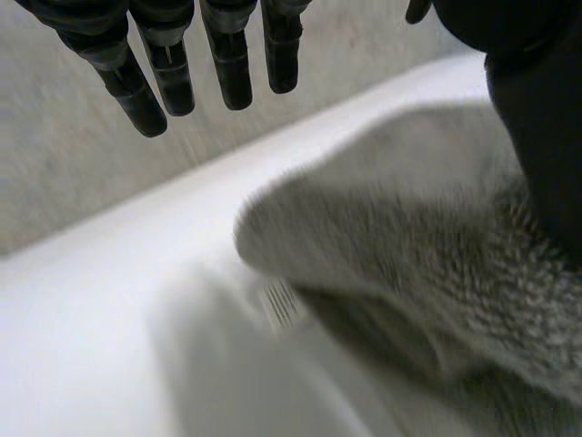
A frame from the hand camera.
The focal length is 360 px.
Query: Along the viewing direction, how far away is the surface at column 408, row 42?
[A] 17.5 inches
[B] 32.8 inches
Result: B
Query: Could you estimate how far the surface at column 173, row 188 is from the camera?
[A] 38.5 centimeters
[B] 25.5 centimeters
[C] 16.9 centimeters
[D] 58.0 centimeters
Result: D
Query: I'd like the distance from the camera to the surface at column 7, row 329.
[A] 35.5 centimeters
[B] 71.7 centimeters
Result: A
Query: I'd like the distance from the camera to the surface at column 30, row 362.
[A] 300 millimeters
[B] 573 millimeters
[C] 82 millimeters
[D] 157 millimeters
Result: A
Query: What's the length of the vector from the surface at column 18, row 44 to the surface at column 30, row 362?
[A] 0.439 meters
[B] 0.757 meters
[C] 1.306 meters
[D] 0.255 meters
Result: A
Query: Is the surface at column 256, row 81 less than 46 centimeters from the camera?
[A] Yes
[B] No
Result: B
